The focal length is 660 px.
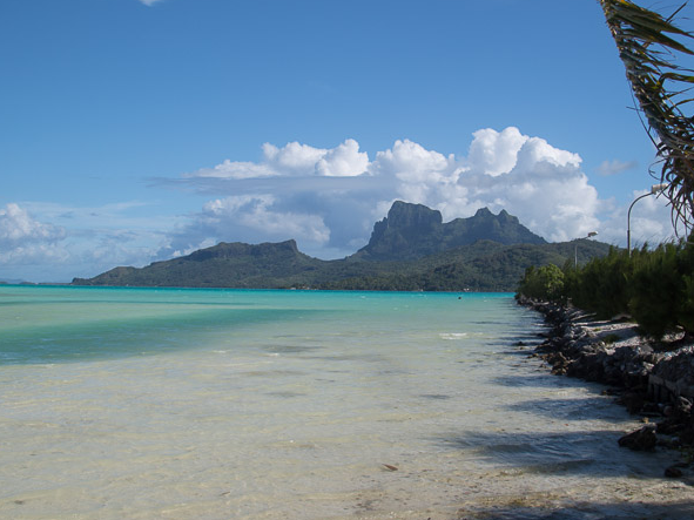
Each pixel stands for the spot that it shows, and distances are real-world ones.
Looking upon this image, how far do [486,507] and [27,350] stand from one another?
24766mm

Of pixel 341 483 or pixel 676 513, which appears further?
pixel 341 483

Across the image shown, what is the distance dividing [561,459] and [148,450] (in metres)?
6.68

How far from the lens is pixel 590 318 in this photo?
44565 mm

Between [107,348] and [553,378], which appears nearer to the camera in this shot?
[553,378]

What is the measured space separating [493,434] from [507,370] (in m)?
10.6

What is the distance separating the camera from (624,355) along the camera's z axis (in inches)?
835

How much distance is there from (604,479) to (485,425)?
13.2ft

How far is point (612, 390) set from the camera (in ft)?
59.0

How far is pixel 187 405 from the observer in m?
15.2

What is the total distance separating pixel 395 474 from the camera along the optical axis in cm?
949

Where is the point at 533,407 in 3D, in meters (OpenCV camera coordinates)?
(4.35, 3.44, 15.00)

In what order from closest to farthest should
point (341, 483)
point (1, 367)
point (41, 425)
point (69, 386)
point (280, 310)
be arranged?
point (341, 483)
point (41, 425)
point (69, 386)
point (1, 367)
point (280, 310)

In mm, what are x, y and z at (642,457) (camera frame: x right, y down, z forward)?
(4746, 3164, 10209)

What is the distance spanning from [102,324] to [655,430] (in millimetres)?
42330

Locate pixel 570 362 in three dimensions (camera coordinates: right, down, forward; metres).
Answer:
(8.06, 3.69, 23.16)

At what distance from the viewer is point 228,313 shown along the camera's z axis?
68259mm

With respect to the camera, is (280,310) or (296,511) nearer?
(296,511)

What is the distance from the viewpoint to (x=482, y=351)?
29048 millimetres

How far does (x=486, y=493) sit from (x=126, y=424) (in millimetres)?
7677

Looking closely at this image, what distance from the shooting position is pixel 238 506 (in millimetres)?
8168

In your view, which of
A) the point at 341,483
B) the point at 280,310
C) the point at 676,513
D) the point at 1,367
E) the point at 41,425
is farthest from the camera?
the point at 280,310

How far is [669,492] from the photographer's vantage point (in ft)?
27.3
